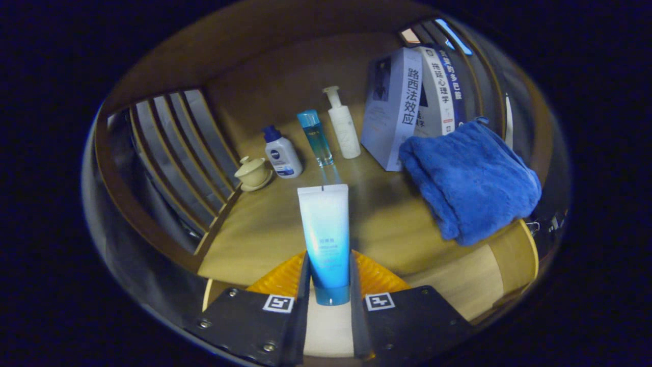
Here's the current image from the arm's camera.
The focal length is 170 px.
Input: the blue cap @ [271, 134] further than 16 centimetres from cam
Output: yes
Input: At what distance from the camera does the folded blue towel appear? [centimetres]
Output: about 12.7 centimetres
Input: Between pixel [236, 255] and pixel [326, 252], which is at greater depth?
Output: pixel [236, 255]
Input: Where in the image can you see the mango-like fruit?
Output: I don't see a mango-like fruit.
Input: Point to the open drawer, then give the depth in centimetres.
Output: I don't see the open drawer anywhere in the frame.
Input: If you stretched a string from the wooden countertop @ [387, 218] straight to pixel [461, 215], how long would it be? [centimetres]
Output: about 9.6 centimetres
